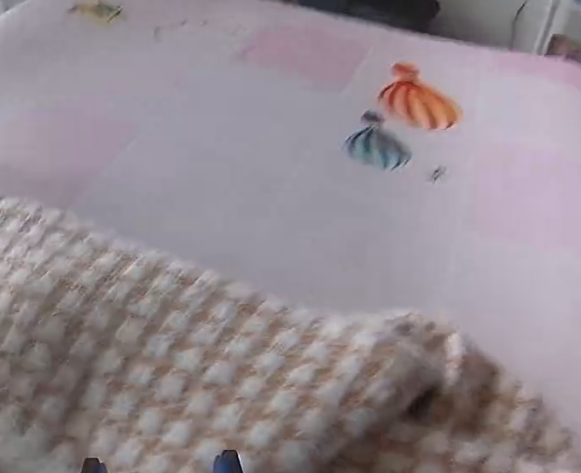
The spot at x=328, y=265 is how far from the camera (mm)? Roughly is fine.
It's about 253 millimeters away.
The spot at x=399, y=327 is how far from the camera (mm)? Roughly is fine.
It's about 185 millimeters away.
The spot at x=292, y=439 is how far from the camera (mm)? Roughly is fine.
It's about 152 millimeters away.
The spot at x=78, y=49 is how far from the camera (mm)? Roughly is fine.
It's about 392 millimeters away.
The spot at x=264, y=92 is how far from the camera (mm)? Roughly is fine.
It's about 367 millimeters away.
